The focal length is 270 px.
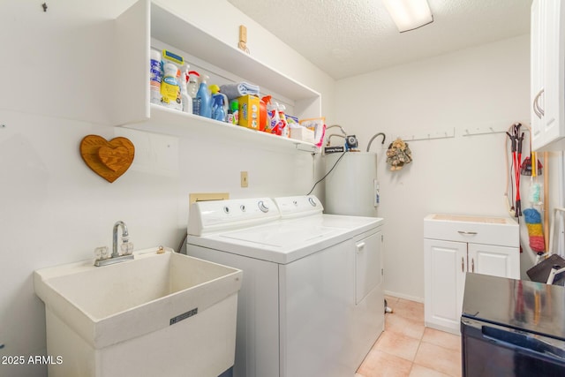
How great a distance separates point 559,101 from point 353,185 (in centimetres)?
172

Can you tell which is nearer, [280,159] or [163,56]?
[163,56]

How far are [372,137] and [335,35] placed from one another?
3.62ft

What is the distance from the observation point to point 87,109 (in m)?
1.16

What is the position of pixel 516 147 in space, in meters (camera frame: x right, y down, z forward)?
(1.90, -0.33, 2.21)

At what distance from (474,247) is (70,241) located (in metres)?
2.52

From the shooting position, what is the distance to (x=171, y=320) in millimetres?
815

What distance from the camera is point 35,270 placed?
1.03 meters

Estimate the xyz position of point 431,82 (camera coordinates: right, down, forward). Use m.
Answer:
(1.43, -1.02, 2.61)

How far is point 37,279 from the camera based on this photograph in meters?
1.00

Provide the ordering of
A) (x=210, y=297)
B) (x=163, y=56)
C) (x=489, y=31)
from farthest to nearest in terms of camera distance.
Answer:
(x=489, y=31), (x=163, y=56), (x=210, y=297)

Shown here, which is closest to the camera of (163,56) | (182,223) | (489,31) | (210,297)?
(210,297)

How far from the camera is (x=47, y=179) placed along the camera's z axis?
106cm

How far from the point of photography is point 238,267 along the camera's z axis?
4.06 ft

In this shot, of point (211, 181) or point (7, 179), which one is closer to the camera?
point (7, 179)

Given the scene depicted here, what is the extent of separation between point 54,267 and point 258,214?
1.02 metres

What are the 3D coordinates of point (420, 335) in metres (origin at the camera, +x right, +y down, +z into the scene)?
(1.07, 1.14, 2.10)

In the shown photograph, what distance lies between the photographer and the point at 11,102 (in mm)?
975

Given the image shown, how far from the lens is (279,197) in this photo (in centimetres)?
213

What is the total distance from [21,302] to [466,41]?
3292 mm

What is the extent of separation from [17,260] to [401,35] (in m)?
2.74

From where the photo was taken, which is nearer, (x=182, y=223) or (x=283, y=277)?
(x=283, y=277)

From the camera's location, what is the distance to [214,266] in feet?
3.76
